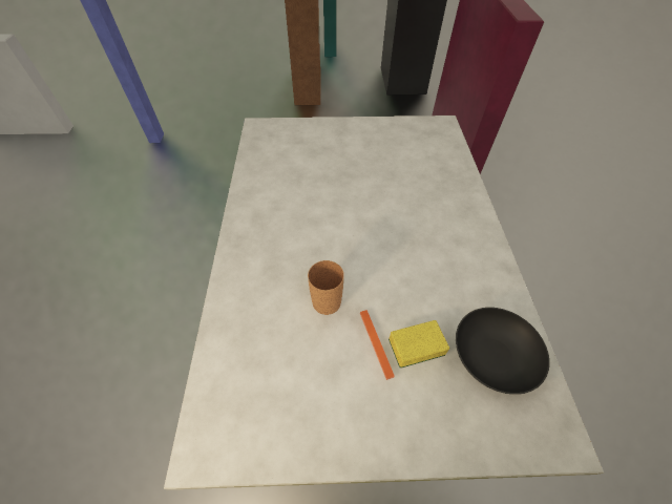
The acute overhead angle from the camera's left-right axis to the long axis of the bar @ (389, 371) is 72°.
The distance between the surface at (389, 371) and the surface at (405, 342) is 3 inches.
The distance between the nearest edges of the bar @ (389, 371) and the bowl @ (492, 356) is 5 inches.
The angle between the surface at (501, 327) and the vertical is 52°.
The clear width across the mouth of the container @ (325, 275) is 3 inches.
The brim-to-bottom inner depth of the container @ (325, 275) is 4 inches.
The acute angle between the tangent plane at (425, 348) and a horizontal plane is 1°.
